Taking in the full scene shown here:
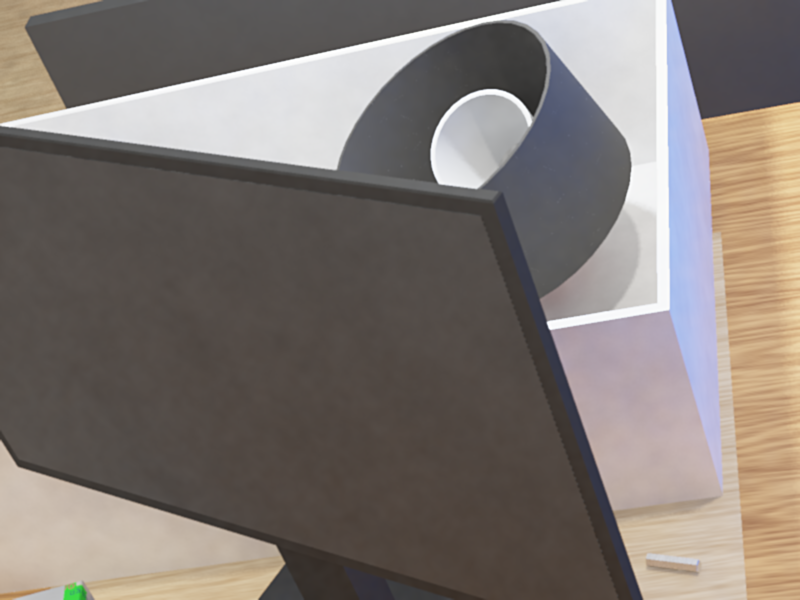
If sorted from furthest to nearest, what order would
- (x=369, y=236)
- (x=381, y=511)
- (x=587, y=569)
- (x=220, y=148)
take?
(x=220, y=148)
(x=381, y=511)
(x=587, y=569)
(x=369, y=236)

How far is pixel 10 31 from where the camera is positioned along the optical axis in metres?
4.269

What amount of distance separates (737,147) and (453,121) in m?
0.282

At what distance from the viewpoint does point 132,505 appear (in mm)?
1260

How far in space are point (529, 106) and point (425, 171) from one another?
99 millimetres

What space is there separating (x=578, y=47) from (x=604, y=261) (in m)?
0.176

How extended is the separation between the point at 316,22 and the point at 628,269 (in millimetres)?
420

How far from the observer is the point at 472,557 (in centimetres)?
96.6

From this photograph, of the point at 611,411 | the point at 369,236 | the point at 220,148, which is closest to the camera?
the point at 369,236

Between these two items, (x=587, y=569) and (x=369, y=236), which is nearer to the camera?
(x=369, y=236)

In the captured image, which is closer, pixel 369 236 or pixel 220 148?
pixel 369 236

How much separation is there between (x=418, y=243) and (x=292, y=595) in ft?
1.633

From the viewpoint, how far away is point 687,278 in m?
1.202

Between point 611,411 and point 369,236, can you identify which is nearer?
point 369,236

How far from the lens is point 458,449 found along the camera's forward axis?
898 millimetres

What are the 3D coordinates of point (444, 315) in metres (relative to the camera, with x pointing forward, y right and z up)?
(0.824, 0.021, -0.007)

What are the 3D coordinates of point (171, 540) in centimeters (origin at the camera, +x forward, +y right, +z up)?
(128.0, -16.6, -17.5)

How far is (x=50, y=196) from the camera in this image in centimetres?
95.0

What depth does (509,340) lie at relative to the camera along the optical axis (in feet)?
2.656

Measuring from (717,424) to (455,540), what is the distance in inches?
12.89

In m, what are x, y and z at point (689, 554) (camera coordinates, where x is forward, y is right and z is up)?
(1.159, 0.190, -0.167)

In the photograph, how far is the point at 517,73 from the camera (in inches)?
54.68

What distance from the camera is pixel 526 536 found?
920 millimetres
